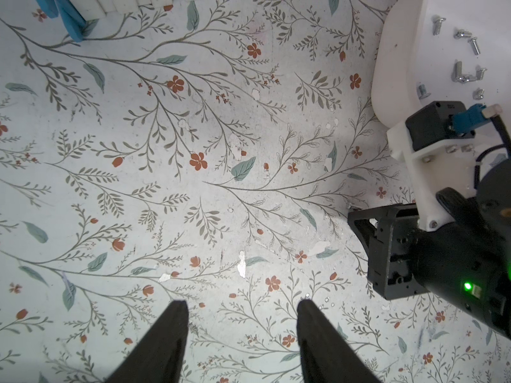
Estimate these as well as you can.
Operator: How much space is there between your fingertips and the small silver screw at (x=472, y=40)?
Robot: 409 millimetres.
